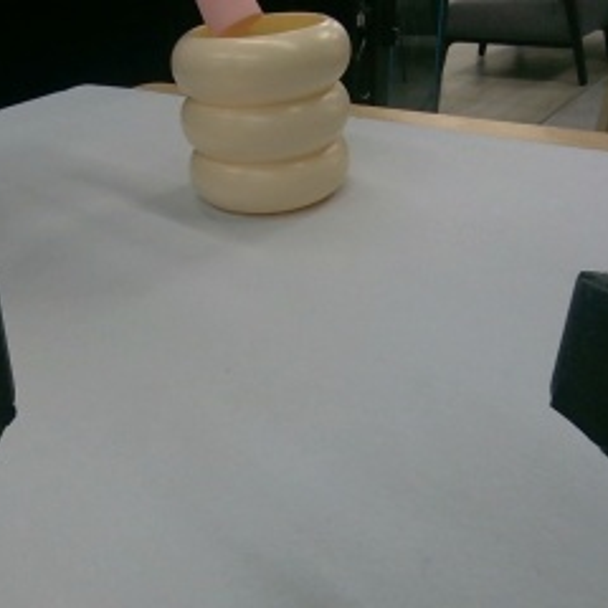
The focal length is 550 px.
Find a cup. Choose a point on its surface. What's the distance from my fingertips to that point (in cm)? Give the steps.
Where the fingertips would meet: pixel (285, 336), depth ≈ 11.2 cm
Cup: pixel (264, 115), depth ≈ 29.8 cm
Ahead = object depth - fingertip depth = 29.8 - 11.2 = 18.6 cm
Right of the fingertips ≈ 0.3 cm
Down from the fingertips ≈ -10.9 cm
Straight-line distance = √(ahead² + right² + down²) = √(18.6² + 0.3² + (-10.9)²) = 21.6 cm
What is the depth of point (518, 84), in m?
2.976
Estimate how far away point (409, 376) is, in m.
0.207
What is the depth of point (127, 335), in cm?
24.9
